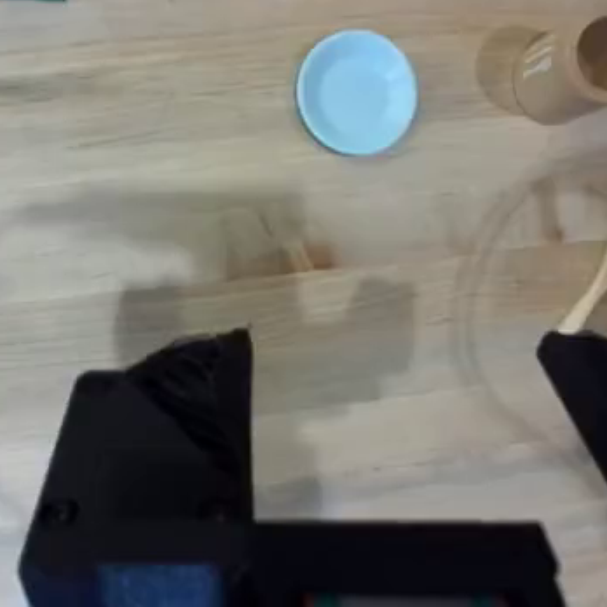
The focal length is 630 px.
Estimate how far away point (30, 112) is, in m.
0.39
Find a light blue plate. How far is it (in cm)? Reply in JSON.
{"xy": [356, 81], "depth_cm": 41.4}
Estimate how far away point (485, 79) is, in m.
0.43
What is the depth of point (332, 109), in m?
0.41
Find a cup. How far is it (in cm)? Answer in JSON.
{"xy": [581, 67], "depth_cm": 41.5}
